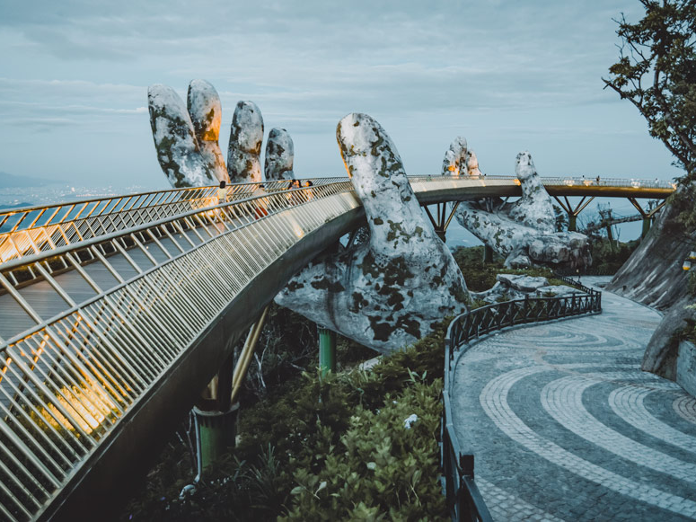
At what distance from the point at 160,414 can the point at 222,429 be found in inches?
396

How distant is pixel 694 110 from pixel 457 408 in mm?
7770

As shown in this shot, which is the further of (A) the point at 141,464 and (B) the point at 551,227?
(B) the point at 551,227

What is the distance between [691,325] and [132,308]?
34.9ft

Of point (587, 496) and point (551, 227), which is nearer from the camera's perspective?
point (587, 496)

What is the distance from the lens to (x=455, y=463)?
4.20 metres

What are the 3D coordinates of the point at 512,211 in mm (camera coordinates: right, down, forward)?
(12774, -3847, 39645)

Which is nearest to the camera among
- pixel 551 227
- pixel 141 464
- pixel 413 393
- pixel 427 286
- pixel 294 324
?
pixel 141 464

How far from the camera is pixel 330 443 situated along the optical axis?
278 inches

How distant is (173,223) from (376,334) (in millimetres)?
13268

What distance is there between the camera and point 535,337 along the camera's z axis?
46.6 feet

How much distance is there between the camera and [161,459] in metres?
23.4

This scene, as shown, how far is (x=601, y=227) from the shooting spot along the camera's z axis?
4626 cm

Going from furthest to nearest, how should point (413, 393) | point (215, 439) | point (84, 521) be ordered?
1. point (215, 439)
2. point (413, 393)
3. point (84, 521)

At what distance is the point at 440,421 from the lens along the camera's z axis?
6648mm

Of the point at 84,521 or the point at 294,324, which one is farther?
the point at 294,324

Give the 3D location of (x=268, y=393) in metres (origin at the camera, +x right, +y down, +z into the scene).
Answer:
(-4.23, 6.98, 26.70)

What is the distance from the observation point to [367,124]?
69.3ft

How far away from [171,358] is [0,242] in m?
5.92

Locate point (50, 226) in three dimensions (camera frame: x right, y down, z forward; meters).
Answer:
(-5.83, -0.67, 9.80)

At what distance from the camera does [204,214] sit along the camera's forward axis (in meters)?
10.4

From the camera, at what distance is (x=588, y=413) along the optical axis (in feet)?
27.8

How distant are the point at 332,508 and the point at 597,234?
160 feet
